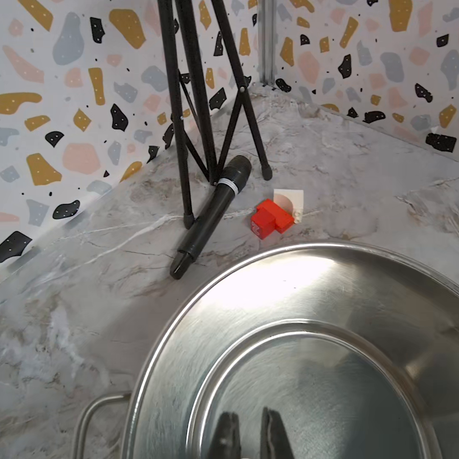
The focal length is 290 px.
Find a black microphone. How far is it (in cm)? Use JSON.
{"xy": [232, 181], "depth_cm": 46.6}
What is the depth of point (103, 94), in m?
0.463
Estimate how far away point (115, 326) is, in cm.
38.7
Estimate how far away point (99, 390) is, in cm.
34.6
